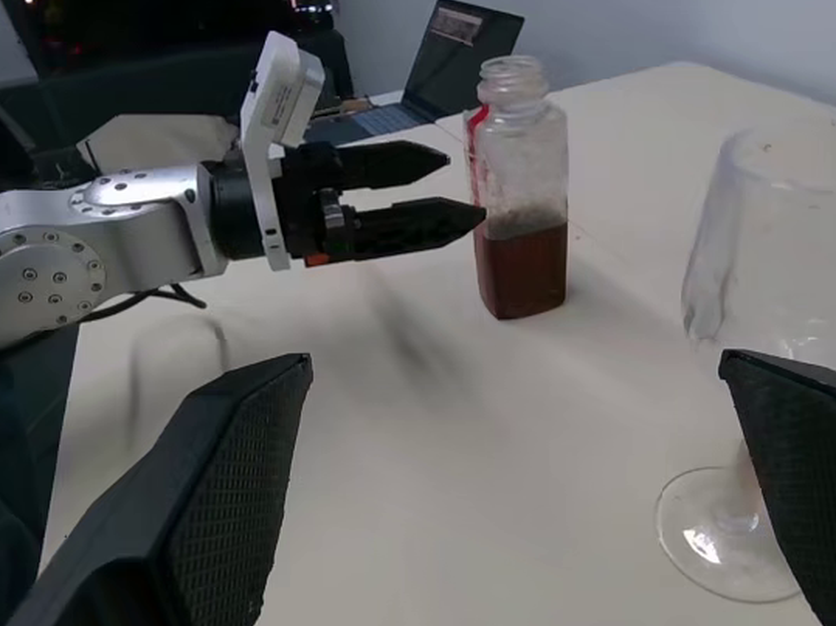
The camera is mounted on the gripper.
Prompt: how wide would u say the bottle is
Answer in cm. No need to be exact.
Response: Roughly 6 cm.

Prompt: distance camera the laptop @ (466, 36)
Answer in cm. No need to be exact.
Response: Roughly 106 cm.

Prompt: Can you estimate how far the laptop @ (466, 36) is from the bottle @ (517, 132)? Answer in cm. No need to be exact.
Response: Roughly 83 cm.

